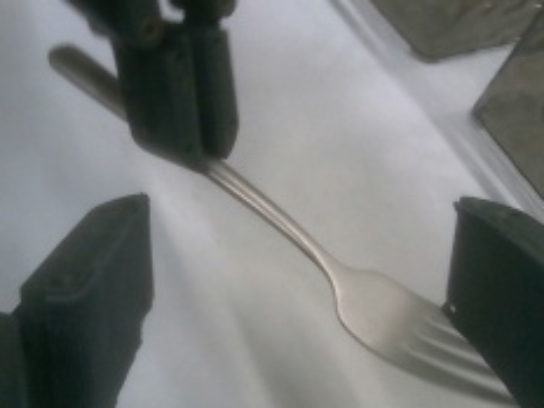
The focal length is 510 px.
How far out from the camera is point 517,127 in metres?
0.249

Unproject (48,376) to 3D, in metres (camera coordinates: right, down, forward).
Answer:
(-0.030, 0.023, 0.067)

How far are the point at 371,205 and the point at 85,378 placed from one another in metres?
0.174

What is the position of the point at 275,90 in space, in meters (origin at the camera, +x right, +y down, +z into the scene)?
(0.002, -0.057, 0.255)

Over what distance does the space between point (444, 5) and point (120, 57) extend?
0.198m

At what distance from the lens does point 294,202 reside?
0.714 feet

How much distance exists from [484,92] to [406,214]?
0.285 ft

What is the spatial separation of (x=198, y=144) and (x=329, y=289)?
0.083 metres

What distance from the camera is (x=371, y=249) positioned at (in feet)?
0.697

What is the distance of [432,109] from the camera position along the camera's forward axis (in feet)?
0.893

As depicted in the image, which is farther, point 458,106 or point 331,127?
point 458,106

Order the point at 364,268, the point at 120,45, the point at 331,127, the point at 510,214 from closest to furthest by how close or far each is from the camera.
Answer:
the point at 510,214 < the point at 120,45 < the point at 364,268 < the point at 331,127

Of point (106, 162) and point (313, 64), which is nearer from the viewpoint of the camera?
point (106, 162)

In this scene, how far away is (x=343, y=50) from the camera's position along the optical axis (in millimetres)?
286

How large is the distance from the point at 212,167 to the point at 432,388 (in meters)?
0.110

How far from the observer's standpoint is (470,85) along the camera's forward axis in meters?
0.290

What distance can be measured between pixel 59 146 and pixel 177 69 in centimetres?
10.0

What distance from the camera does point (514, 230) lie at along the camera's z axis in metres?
0.088

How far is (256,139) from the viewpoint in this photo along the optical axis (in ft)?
0.767

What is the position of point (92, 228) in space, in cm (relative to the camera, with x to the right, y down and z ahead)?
(-3.0, 0.4, 8.5)

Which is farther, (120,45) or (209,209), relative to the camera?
(209,209)

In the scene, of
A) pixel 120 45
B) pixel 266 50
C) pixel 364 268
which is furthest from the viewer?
pixel 266 50

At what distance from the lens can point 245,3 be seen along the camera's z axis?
0.292m
